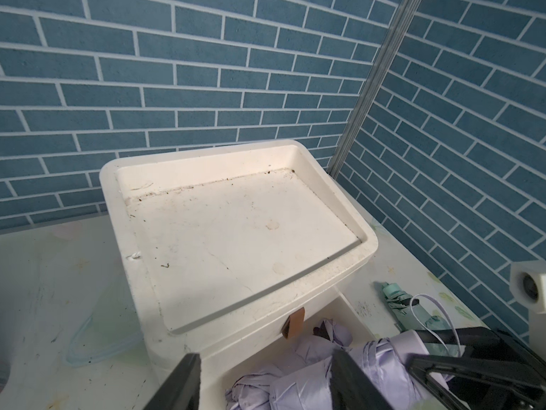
**How far are the spot at (502, 355) and the spot at (492, 202) from each other (centimeters)? Return JSON.**
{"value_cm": 48.9}

**How far are the spot at (441, 47) and the spot at (46, 265) from each other (centimeters)? Return JSON.**
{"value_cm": 94.9}

**How far are the spot at (354, 103) and the spot at (145, 18) from each other (centimeters)? Return JSON.**
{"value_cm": 59.7}

**the depth at the spot at (357, 19) (centimeters)? Return JSON.**
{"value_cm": 60.1}

**Tell me the distance from the viewpoint to the spot at (46, 265). I need it in centimeters. Return JSON.**
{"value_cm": 41.7}

**Let me know the depth of the spot at (492, 202). I need it in centimeters. Return JSON.**
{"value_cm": 55.9}

**Compared with the spot at (145, 18), is the spot at (502, 355) farther from the camera? Return JSON.**
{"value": false}

